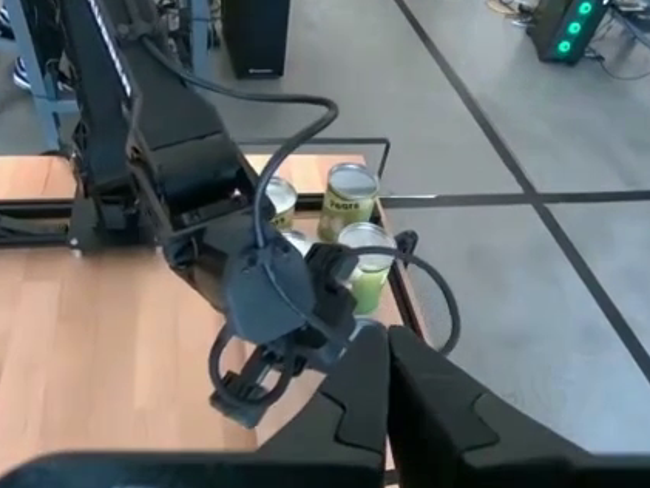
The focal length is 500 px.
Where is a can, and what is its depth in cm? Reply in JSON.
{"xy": [348, 201], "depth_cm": 62.8}
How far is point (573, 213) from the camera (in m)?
2.324
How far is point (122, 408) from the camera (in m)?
0.550
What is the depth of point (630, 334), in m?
1.875
